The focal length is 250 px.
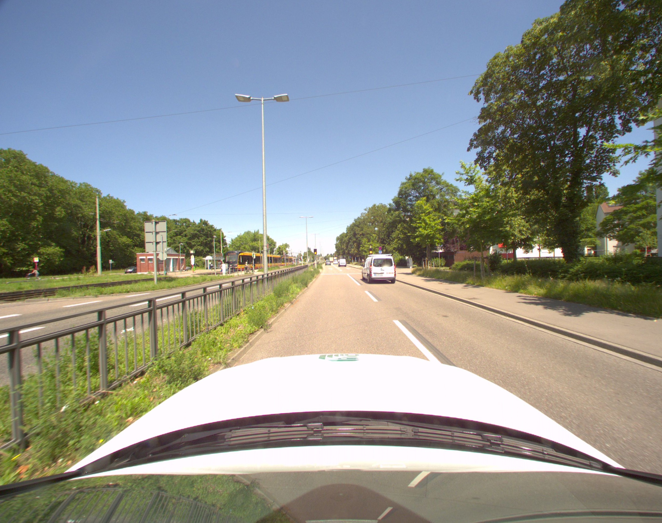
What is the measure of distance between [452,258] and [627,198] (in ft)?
98.0

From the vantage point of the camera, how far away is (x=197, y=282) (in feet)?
66.5

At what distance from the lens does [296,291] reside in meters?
10.5

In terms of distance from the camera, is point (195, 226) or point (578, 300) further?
point (195, 226)

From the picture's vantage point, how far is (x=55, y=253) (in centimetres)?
4426

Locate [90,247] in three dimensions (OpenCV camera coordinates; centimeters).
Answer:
(-6626, -340, 6685)

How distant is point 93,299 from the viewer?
473 inches

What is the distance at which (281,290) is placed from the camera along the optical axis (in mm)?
8810

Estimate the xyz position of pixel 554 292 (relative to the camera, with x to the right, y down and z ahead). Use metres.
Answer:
(6.96, 1.02, 7.88)

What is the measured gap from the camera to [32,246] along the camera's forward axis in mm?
42721

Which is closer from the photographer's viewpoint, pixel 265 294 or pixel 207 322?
pixel 207 322

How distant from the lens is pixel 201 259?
63.4m

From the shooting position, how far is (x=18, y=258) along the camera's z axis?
141ft

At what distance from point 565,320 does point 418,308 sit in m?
3.27

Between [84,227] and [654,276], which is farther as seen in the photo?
[84,227]

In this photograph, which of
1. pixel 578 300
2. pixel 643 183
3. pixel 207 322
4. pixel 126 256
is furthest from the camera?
pixel 126 256

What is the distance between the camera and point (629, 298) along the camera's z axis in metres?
6.20

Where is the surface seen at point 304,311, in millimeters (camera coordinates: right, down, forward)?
(-937, 1529, 7386)

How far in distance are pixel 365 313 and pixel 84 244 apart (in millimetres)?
88685

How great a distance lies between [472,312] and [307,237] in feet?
116

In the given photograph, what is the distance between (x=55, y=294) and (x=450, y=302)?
21.1 metres

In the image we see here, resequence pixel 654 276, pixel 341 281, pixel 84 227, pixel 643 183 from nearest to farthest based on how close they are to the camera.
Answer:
pixel 643 183, pixel 654 276, pixel 341 281, pixel 84 227

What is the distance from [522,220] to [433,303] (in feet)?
59.1
